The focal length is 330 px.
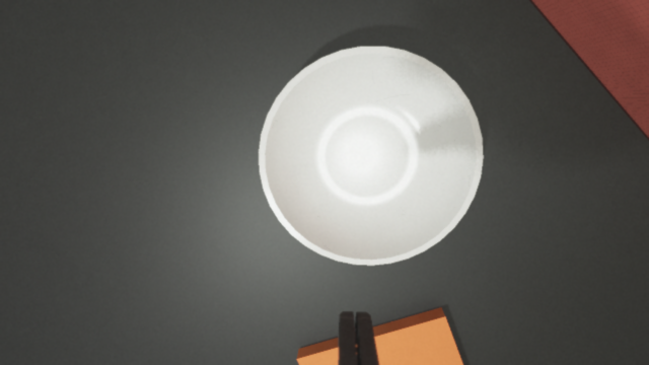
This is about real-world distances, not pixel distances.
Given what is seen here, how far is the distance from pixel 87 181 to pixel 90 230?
0.03m

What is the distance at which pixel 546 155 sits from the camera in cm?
17.5

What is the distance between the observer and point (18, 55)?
0.18 metres

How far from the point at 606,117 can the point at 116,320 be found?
31.6 centimetres

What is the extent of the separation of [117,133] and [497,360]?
0.879ft

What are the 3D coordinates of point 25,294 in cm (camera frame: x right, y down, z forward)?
(-20.2, 7.6, 22.5)

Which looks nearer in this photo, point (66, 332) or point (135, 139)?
point (135, 139)

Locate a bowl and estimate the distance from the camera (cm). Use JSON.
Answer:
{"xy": [370, 155], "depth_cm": 17.8}

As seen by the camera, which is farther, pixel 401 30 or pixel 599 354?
pixel 599 354

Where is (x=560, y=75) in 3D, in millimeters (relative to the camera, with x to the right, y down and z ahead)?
(117, -53, 165)

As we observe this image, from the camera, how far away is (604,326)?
0.646 feet

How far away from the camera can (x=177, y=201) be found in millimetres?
198

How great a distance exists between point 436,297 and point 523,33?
150mm

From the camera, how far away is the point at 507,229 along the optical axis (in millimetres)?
187

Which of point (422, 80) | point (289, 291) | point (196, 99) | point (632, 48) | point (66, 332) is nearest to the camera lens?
point (422, 80)

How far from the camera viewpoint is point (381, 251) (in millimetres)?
174

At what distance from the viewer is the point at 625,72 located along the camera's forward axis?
0.64 m

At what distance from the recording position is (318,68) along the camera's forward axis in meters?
0.15
